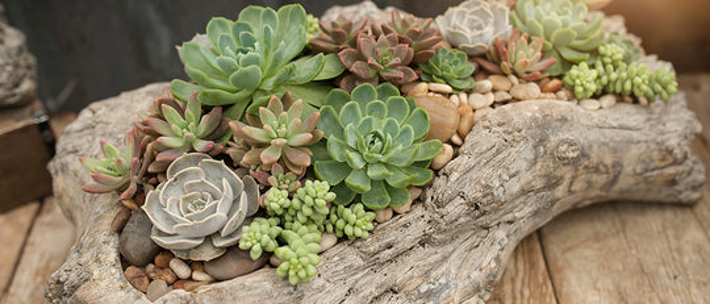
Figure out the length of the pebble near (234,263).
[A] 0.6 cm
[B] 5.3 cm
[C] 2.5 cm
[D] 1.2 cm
[B] 5.3 cm

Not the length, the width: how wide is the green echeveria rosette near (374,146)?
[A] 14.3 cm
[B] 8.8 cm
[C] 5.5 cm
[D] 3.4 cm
[B] 8.8 cm

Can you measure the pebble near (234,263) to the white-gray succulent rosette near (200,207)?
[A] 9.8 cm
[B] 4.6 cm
[B] 4.6 cm

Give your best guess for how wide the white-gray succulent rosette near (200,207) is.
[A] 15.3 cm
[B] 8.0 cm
[B] 8.0 cm

